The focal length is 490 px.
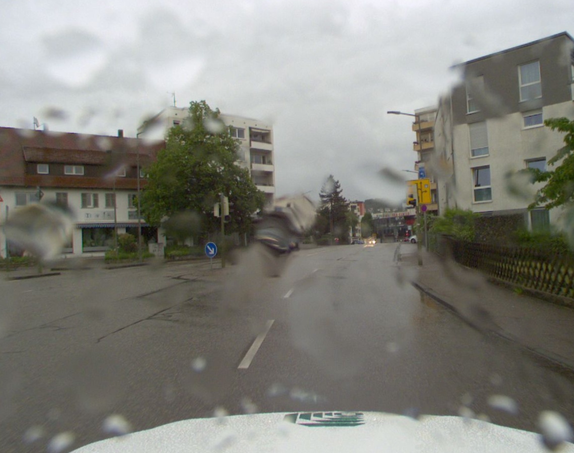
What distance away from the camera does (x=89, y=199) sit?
47772mm

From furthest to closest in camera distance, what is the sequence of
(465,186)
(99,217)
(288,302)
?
1. (99,217)
2. (465,186)
3. (288,302)

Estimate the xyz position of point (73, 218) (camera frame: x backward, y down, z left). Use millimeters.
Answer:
(-47107, -697, 19756)

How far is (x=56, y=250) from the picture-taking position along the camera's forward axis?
46391 millimetres

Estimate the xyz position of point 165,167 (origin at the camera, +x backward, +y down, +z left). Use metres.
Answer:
(-40.79, -4.71, 9.80)

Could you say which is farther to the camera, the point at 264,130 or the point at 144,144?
the point at 264,130

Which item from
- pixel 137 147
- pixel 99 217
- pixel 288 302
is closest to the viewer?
pixel 288 302

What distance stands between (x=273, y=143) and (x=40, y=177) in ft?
93.6

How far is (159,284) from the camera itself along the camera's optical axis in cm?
1600

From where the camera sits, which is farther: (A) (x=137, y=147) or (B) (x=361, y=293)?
(A) (x=137, y=147)

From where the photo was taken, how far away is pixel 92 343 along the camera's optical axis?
7.13 m

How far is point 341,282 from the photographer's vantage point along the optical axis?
1441cm

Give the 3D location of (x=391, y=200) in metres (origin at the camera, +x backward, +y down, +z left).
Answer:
(-29.75, -1.60, -6.51)

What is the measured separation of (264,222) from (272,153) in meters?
11.7

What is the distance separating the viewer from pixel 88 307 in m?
11.3

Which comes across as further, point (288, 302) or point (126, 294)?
point (126, 294)

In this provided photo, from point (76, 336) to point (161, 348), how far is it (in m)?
1.84

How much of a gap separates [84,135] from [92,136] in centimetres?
77

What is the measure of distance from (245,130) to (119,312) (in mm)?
53602

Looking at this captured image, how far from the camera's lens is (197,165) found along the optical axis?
145ft

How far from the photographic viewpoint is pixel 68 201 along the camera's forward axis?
4698cm

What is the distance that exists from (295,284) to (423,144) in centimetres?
5624

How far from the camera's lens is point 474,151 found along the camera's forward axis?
30.7m
